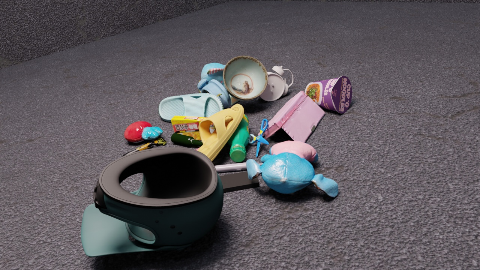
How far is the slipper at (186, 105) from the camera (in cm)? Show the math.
Edges: (158, 111), (221, 102)
Real span across the view ≈ 22.1 cm
Span in the image = √((221 − 158)² + (111 − 102)²) = 64 px
Focal length ≈ 340 px
Depth = focal length × real span ÷ span in the image = 340 × 22.1 ÷ 64 = 117.4 cm
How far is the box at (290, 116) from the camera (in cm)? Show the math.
Edges: (306, 94), (265, 138)
Real span across the view ≈ 19.1 cm
Span in the image = √((306 − 265)² + (138 − 94)²) = 60 px
Depth = focal length × real span ÷ span in the image = 340 × 19.1 ÷ 60 = 108.2 cm
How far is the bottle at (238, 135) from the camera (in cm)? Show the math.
Edges: (244, 114), (235, 162)
Real span across the view ≈ 14.5 cm
Span in the image = √((244 − 235)² + (162 − 114)²) = 49 px
Depth = focal length × real span ÷ span in the image = 340 × 14.5 ÷ 49 = 100.6 cm
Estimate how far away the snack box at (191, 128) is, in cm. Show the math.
Edges: (171, 118), (206, 117)
Real span across the view ≈ 10.9 cm
Span in the image = √((206 − 171)² + (118 − 117)²) = 35 px
Depth = focal length × real span ÷ span in the image = 340 × 10.9 ÷ 35 = 105.9 cm
